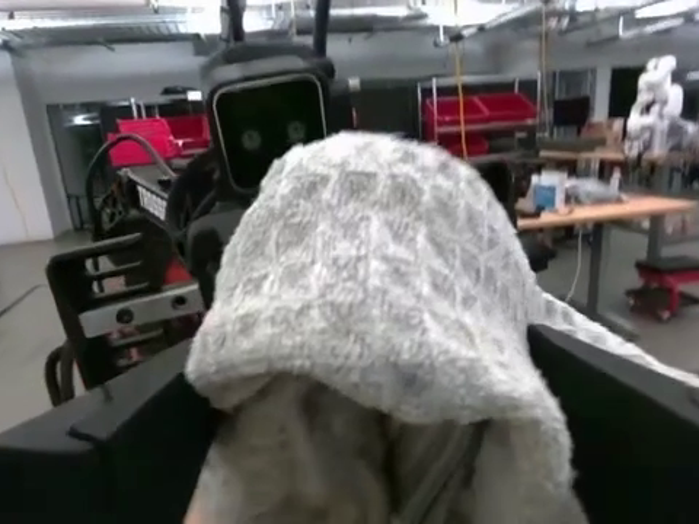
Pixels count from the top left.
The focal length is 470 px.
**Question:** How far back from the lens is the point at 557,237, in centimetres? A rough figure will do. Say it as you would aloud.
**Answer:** Three hundred thirty-four centimetres

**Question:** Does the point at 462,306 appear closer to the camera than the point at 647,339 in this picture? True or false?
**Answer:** True

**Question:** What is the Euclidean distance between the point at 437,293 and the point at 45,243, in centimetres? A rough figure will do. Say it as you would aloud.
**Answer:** Six hundred three centimetres

